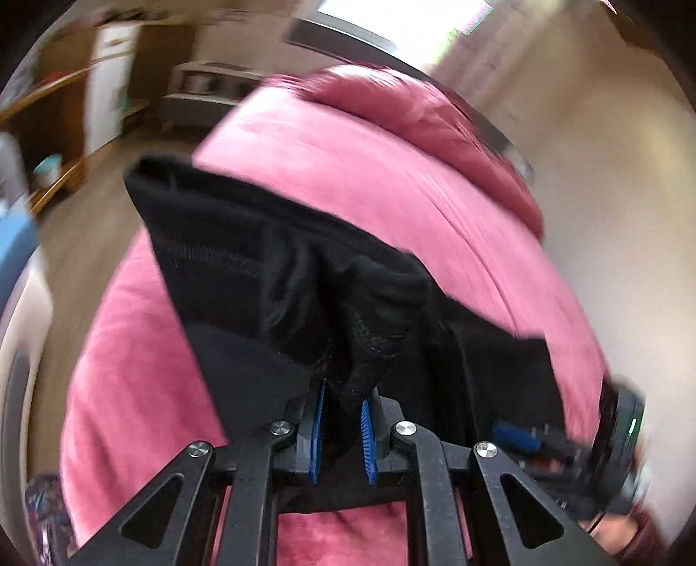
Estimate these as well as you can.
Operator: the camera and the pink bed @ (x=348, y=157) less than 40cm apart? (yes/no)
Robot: No
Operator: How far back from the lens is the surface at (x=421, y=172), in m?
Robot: 0.716m or so.
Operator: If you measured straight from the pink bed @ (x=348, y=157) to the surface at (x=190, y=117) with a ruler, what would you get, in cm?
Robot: I'd say 120.6cm.
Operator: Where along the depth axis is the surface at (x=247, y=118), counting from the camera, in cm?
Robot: 47.4cm from the camera.
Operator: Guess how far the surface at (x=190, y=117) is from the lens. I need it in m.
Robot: Maybe 1.025m.
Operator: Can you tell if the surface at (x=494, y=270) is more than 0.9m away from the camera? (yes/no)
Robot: No
